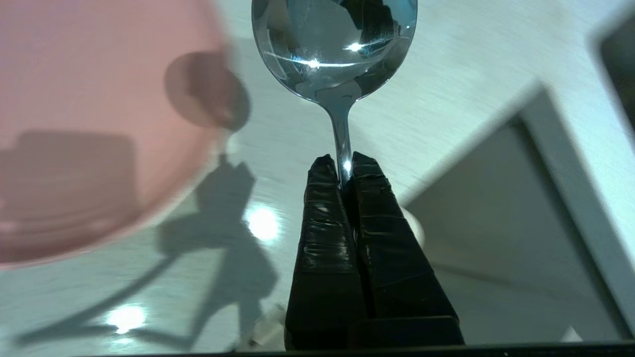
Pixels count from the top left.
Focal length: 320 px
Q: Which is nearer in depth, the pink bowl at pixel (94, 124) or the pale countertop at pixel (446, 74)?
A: The pink bowl.
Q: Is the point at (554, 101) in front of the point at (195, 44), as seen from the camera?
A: No.
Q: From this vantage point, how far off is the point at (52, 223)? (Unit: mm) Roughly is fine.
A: Approximately 178 mm.
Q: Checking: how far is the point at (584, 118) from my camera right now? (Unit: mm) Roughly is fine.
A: Approximately 318 mm.
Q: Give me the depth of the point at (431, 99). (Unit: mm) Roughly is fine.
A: Approximately 254 mm.
